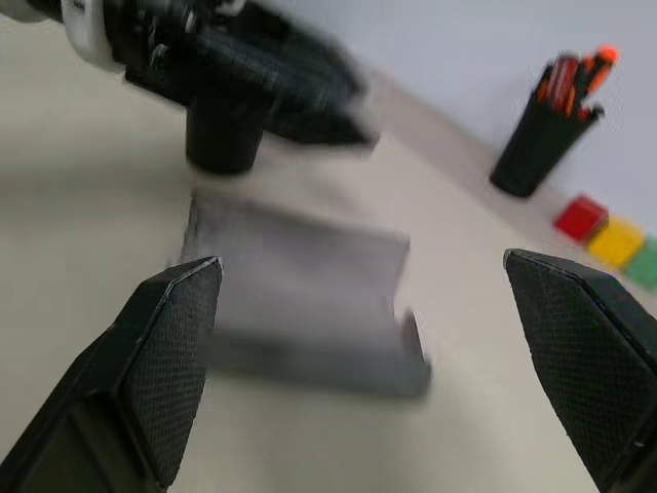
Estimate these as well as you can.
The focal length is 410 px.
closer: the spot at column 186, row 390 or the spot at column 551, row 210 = spot at column 186, row 390
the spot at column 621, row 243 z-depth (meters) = 0.453
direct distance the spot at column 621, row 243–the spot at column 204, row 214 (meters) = 0.455
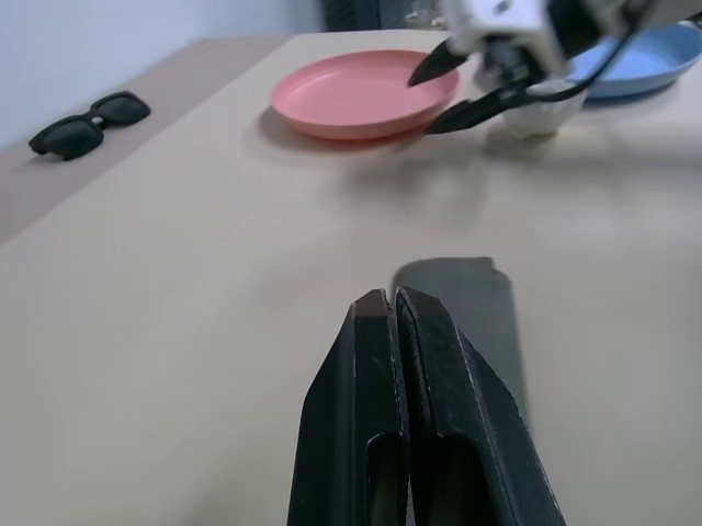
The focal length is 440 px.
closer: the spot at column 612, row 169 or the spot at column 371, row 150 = spot at column 612, row 169
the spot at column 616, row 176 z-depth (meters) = 0.304
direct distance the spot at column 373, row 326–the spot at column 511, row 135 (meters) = 0.343
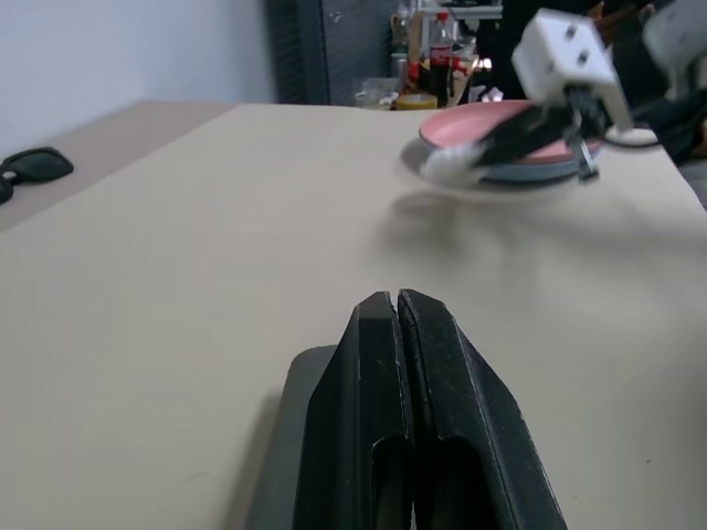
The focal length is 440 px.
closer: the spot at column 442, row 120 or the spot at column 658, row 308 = spot at column 658, row 308
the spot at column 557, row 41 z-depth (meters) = 0.255
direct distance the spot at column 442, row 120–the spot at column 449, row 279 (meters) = 0.289
